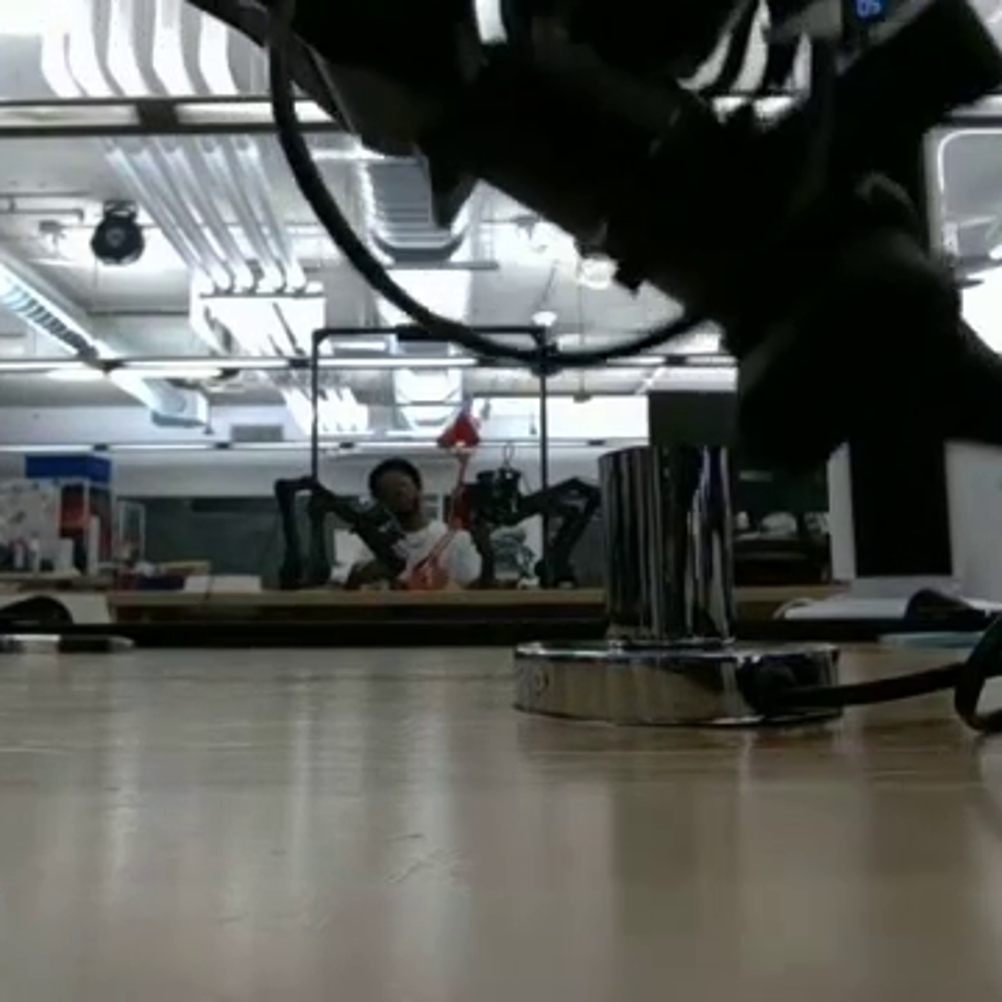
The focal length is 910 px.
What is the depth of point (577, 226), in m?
0.30
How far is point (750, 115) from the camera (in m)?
0.29
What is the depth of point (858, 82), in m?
0.25
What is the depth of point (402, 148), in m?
0.34
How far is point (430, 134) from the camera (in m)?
0.29
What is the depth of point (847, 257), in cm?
21.5
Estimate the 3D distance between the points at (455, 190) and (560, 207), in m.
0.04
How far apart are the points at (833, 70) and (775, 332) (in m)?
0.08
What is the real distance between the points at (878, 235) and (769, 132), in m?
0.06
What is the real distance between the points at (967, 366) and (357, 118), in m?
0.22
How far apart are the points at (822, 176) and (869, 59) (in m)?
0.03
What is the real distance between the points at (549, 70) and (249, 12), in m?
0.11
